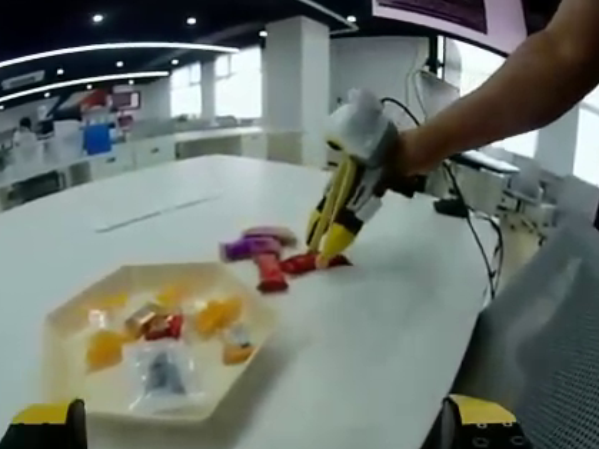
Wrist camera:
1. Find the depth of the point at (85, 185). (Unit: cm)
Roughly 90 cm.
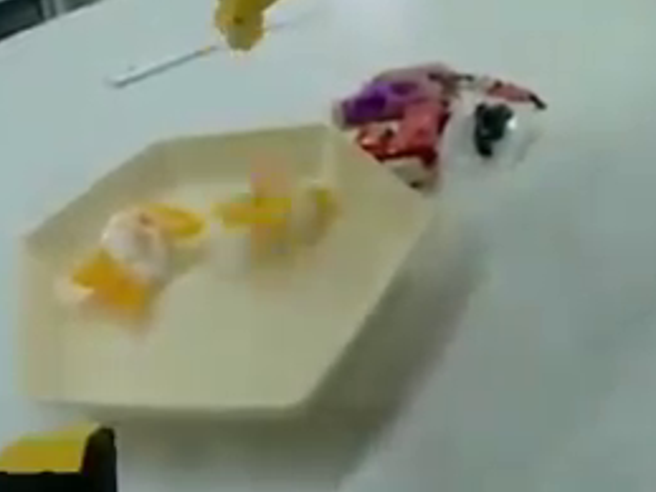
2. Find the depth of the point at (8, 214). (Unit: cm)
Roughly 36 cm.
